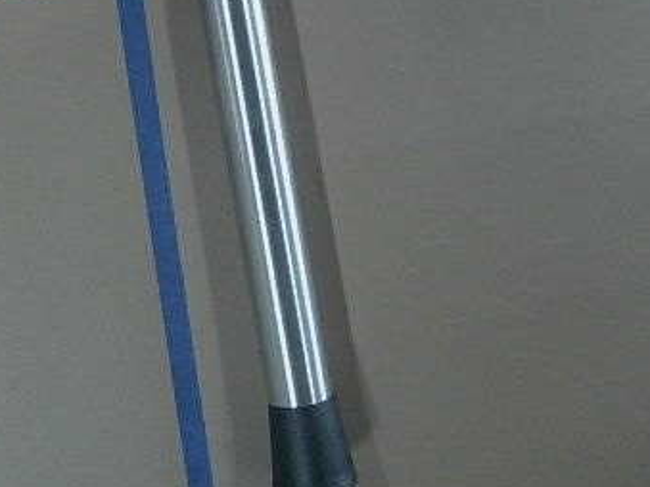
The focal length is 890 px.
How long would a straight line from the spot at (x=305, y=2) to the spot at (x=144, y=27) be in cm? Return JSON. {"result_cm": 6.3}
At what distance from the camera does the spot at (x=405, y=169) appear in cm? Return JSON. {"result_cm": 35.4}
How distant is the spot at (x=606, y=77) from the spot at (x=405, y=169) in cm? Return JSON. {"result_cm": 8.8}
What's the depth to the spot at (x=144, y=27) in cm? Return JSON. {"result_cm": 32.9}
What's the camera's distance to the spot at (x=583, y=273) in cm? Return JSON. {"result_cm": 37.2}
